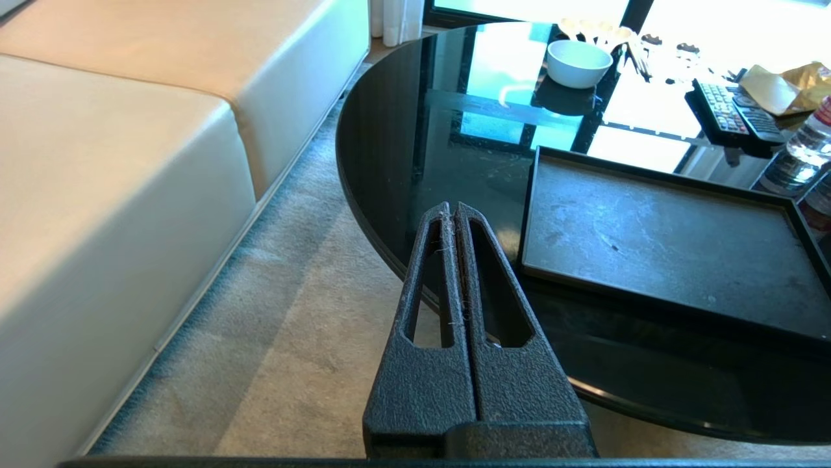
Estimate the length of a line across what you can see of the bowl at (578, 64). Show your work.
Real size ≈ 12.5 cm
Edge pixels: (548, 64), (611, 64)
Apparent size = 611 - 548 = 63 px
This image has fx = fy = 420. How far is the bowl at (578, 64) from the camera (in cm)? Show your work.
Distance from the camera = focal length * real size / apparent size = 420 * 12.5 / 63 = 83.3 cm
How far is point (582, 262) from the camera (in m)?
0.497
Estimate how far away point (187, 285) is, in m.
0.751
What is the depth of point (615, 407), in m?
0.390
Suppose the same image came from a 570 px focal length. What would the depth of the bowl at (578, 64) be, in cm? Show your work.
Distance from the camera = focal length * real size / apparent size = 570 * 12.5 / 63 = 113.1 cm
